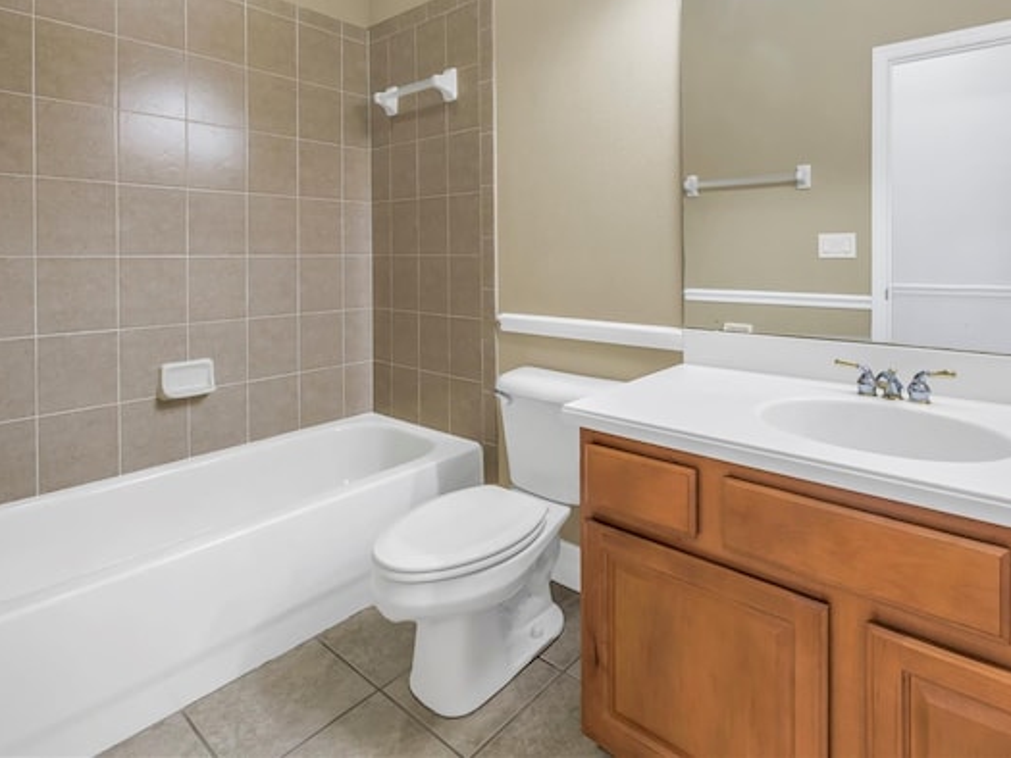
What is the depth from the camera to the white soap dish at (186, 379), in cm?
211.5
